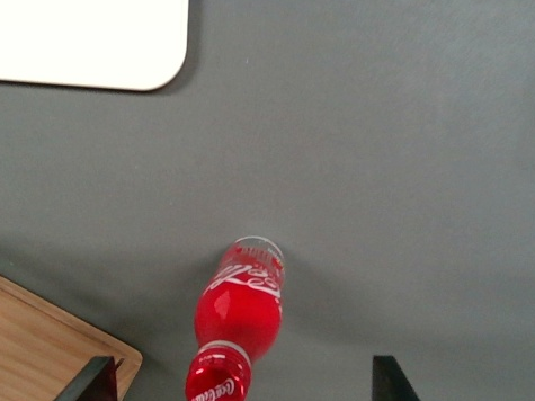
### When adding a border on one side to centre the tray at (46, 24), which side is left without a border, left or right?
Right.

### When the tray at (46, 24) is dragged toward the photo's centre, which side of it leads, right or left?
Right.

